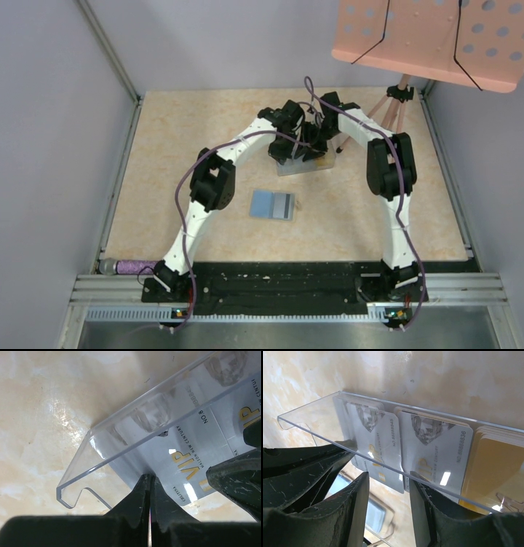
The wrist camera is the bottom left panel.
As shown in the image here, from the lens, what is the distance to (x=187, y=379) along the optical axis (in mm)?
116

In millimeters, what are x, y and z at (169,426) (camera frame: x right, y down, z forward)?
(25, -14, 125)

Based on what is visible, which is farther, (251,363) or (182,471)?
(182,471)

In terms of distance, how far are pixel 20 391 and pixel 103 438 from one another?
0.06 meters

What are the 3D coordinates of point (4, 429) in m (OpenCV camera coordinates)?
(-0.087, -0.014, 0.150)

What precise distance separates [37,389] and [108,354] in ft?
0.17

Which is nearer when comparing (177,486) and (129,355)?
(129,355)

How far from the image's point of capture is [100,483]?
0.17 meters

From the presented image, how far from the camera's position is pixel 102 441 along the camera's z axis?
0.445 ft

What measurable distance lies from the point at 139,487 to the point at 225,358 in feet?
0.28

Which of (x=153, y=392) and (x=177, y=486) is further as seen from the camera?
(x=177, y=486)

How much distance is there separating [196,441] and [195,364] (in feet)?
0.15

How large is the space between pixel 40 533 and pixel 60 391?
11.6 centimetres

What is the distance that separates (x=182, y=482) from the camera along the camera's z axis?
148 mm

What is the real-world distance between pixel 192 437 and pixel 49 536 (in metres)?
0.11

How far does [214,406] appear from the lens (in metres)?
0.12

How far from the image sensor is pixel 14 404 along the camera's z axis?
0.14m

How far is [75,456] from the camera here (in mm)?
153

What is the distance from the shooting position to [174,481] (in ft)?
0.48

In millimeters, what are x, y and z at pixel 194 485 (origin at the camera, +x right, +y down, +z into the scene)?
(48, 27, 149)

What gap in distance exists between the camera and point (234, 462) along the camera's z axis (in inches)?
3.31
